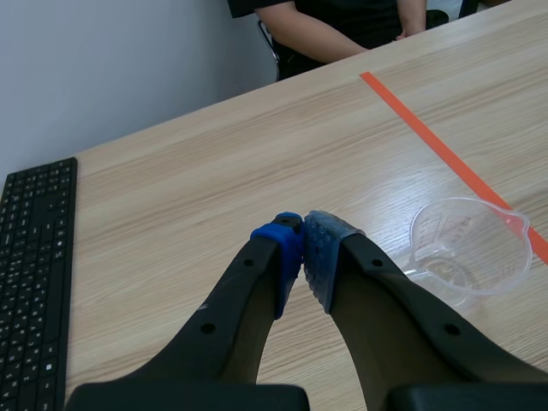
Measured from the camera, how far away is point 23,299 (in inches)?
16.10

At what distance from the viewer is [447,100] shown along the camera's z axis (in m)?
0.52

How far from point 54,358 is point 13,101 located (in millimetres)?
449

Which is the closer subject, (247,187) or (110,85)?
(247,187)

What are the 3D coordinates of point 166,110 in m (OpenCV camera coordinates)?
(-0.289, -0.268, 0.880)

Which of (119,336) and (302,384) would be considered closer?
(302,384)

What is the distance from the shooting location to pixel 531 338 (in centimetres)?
30.8

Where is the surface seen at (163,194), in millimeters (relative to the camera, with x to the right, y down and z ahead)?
(-168, -25, 499)

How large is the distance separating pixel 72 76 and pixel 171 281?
0.50 meters

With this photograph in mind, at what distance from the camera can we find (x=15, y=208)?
50.9 cm

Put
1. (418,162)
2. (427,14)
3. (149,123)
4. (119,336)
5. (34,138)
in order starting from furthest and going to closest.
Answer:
(427,14) → (149,123) → (34,138) → (418,162) → (119,336)

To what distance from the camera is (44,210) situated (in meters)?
0.50

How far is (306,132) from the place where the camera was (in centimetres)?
52.8

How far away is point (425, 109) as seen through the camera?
1.694 ft

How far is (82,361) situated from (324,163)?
384 millimetres

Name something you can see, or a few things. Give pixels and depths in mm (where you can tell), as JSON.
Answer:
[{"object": "black keyboard", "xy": [34, 274], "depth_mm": 431}, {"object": "empty beaker", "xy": [467, 252]}]

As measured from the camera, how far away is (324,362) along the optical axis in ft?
1.07

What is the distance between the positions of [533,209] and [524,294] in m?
0.11
